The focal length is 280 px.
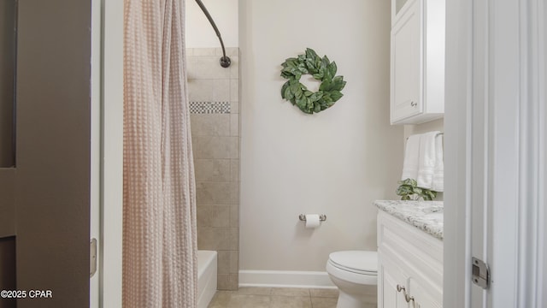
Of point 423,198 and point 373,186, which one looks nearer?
point 423,198

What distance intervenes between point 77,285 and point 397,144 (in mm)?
2447

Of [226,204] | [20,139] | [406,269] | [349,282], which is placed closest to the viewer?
[20,139]

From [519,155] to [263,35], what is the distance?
2.30 m

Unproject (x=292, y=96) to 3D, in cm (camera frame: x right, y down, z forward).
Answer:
(16, -49, 243)

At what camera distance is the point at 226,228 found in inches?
93.5

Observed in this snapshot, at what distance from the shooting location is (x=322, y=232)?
8.09 ft

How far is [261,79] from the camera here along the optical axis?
2.49 metres

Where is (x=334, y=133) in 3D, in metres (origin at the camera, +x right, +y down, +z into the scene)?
(0.53, -0.18, 2.47)

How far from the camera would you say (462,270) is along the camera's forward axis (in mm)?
568

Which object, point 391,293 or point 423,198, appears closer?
point 391,293

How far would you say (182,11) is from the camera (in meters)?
1.01

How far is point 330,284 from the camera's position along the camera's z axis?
2.42m

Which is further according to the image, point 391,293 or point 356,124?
point 356,124

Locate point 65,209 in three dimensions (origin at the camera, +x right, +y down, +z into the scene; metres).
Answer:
(-0.32, 0.08, 0.43)

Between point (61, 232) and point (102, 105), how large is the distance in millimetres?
223

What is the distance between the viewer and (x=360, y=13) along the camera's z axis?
246 cm

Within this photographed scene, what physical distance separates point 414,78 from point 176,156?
4.76 feet

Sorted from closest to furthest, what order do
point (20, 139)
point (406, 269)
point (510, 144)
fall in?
point (20, 139)
point (510, 144)
point (406, 269)

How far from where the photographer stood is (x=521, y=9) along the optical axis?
19.8 inches

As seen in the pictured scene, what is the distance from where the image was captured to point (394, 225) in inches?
50.9

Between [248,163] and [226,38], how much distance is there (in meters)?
1.08

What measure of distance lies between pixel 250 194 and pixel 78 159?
2.09 meters
